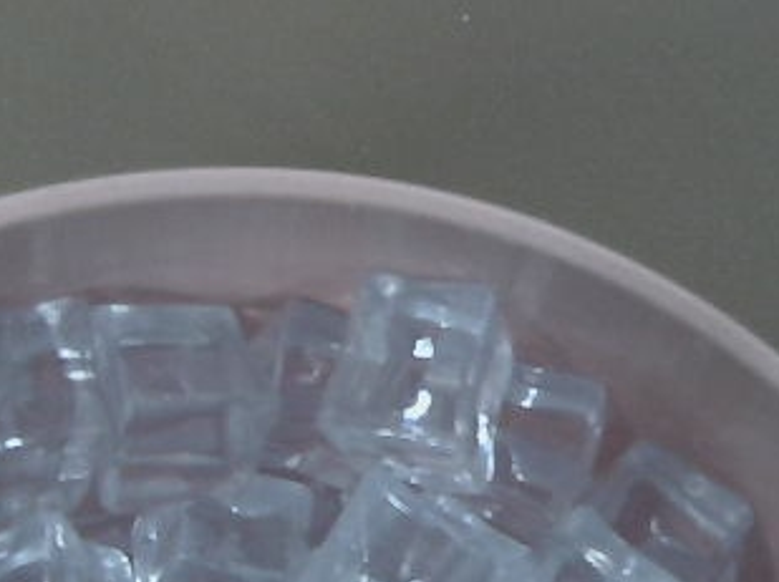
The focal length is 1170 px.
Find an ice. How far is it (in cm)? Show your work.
Location: (424, 371)
Endpoints: (401, 469), (437, 283)
Span in the image = √((437 - 401)² + (469 - 283)²) = 189 px
True span ≈ 2.7 cm
Depth = focal length · true span / span in the image = 1170 · 2.7 / 189 = 16.7 cm
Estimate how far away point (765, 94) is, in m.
0.25
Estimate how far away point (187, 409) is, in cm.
16.6
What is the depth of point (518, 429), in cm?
17.5
